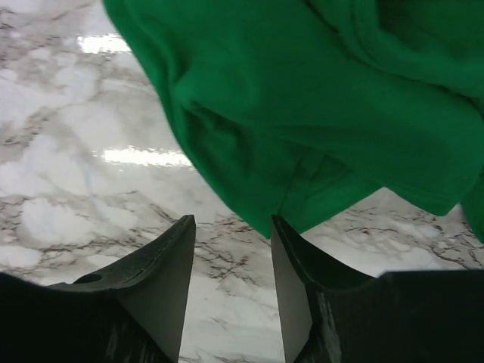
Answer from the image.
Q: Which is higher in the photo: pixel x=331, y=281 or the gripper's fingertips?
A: the gripper's fingertips
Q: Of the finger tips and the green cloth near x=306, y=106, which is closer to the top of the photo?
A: the green cloth near x=306, y=106
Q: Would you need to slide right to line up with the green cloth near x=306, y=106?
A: yes
